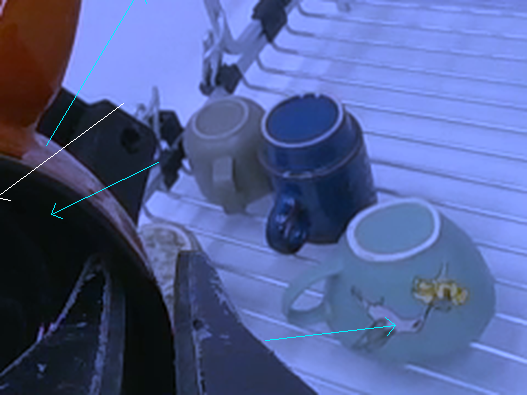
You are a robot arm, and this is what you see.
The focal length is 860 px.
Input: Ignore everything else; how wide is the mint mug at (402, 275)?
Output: 9.0 centimetres
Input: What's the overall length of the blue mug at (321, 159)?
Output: 9.5 centimetres
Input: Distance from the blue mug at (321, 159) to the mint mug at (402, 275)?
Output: 8.9 centimetres
